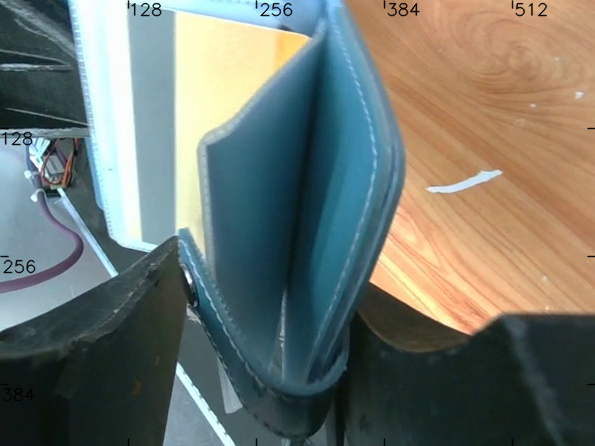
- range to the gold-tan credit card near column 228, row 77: 12.9 centimetres.
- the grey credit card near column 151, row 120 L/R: Left.
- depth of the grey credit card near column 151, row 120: 13.8 centimetres.
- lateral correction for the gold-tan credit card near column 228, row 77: Left: 0.5 centimetres.
